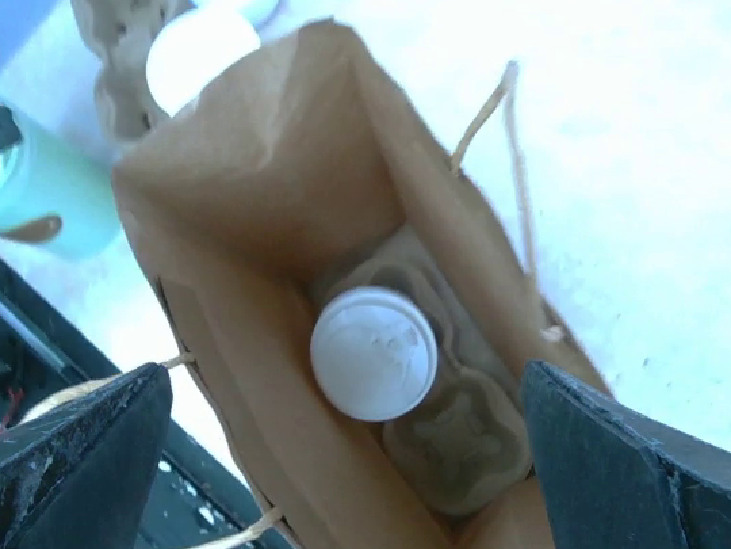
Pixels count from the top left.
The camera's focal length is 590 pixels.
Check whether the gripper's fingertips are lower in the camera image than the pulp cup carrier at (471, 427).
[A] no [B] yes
[A] no
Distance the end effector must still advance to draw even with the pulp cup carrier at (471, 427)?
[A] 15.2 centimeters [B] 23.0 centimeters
[A] 15.2 centimeters
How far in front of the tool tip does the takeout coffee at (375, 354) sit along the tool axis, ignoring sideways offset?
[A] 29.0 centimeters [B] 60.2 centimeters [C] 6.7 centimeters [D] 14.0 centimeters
[D] 14.0 centimeters
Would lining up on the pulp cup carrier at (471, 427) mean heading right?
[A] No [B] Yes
[B] Yes
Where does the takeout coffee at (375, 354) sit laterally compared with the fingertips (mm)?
Right: 14 millimeters
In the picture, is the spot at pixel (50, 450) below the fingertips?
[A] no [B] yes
[B] yes
